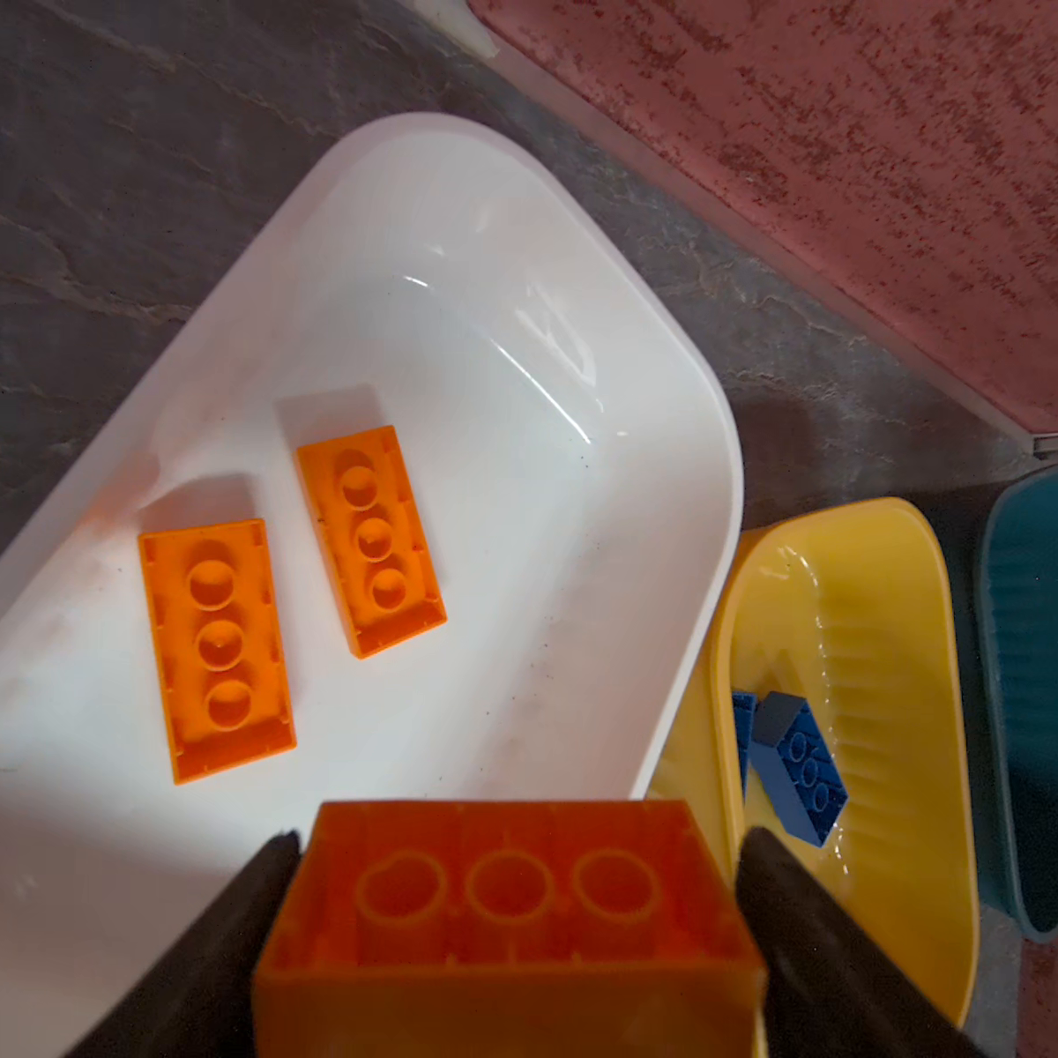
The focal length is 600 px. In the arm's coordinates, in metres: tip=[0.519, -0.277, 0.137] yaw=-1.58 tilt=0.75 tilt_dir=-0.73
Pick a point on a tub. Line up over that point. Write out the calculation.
Tub: at (385, 759)
Where the gripper would land: (514, 869)
Gap right in the picture: about 0.021 m (measured in the arm's xy plane; from this camera angle, the point appears left of the landing spot)
Gap up in the picture: about -0.017 m (measured in the arm's xy plane; from this camera angle, the point appears above the landing spot)
Picture right, in the arm's axes = (cos(yaw), sin(yaw)) = (cos(-1.58), sin(-1.58)) = (-0.009, -1.000)
Picture up, in the arm's axes = (-sin(yaw), cos(yaw)) = (1.000, -0.009)
Move = gap right * picture right + gap up * picture up = 0.021 * (-0.009, -1.000) + (-0.017) * (1.000, -0.009) = (-0.017, -0.021) m
Goal = tip + move = (0.519, -0.277) + (-0.017, -0.021) = (0.502, -0.298) m
Length of the move = sqrt((-0.017)^2 + (-0.021)^2) = 0.027 m
Lined up to begin with (within 0.02 m)? 0.027 >= 0.02, so no
